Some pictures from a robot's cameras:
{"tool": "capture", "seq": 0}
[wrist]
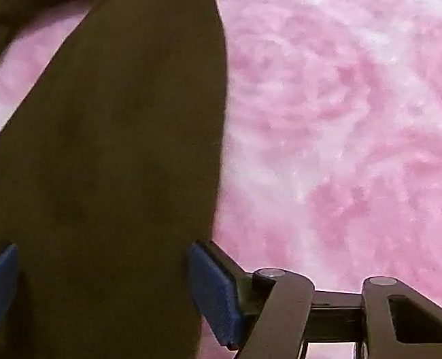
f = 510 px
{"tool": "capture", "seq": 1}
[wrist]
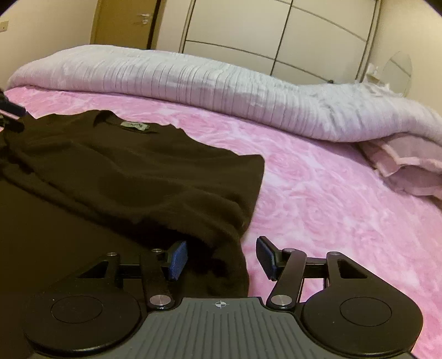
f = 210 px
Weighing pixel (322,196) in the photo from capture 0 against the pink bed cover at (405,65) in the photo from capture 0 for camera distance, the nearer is pixel (322,196) in the photo from capture 0.
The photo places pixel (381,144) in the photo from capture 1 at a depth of 446 mm.
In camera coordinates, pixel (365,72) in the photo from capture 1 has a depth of 1321 mm.
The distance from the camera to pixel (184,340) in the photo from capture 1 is 44 mm.
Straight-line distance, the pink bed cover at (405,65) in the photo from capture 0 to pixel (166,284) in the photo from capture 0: 189 mm.
